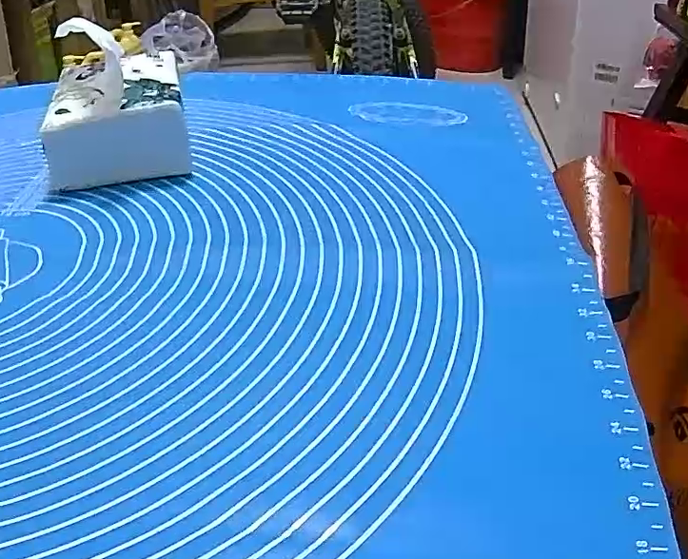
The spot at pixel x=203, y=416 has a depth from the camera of 26.5 cm.
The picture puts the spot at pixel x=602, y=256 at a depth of 64.3 cm.
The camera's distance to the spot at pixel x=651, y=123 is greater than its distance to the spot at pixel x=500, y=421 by 80.3 cm.
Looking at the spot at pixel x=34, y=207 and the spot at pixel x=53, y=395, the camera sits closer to the spot at pixel x=53, y=395.
